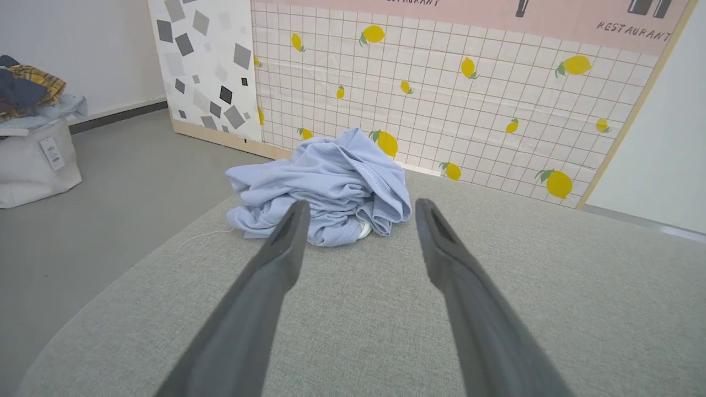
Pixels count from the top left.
Is the point at column 102, row 33 out past 2000 mm from the camera?
a) Yes
b) No
b)
Is the point at column 294, row 269 out past 200 mm from the camera?
a) No
b) Yes
a)
Is the point at column 333, row 341 out past 400 mm from the camera?
a) Yes
b) No
b)
Is the point at column 540, row 208 out past 190 mm from the camera?
a) Yes
b) No
a)
Is the point at column 73, row 46 out past 540 mm from the camera?
a) No
b) Yes
b)
